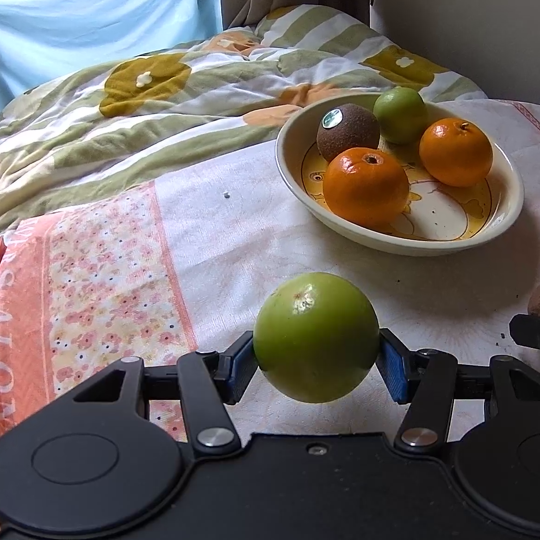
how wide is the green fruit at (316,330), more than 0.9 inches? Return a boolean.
true
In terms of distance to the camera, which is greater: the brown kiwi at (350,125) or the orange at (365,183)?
the brown kiwi
